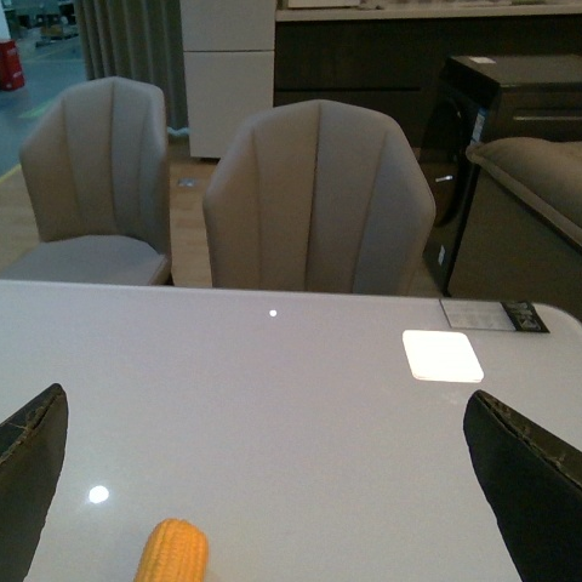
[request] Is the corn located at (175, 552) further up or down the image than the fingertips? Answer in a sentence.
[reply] In the image, the corn located at (175, 552) appears further down.
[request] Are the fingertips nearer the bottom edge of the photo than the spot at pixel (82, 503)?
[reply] No.
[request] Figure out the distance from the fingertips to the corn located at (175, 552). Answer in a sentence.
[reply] The straight-line distance between the gripper tips and the corn located at (175, 552) is 33.6 centimetres.
